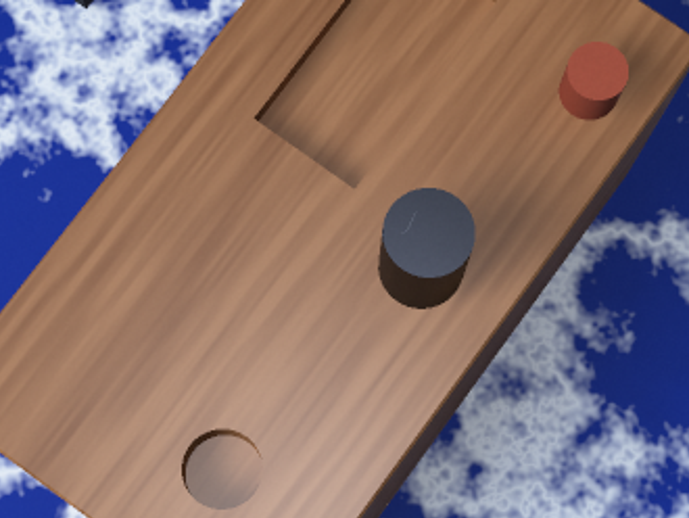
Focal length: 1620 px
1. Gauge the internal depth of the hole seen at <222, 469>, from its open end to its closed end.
7 millimeters
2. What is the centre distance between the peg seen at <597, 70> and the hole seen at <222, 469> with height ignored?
91 millimeters
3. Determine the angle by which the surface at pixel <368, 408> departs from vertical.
90°
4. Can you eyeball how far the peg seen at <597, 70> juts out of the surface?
10 millimeters
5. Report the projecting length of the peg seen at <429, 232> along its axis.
22 millimeters
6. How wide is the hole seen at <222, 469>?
13 millimeters
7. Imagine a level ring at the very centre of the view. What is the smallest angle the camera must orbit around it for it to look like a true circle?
15°
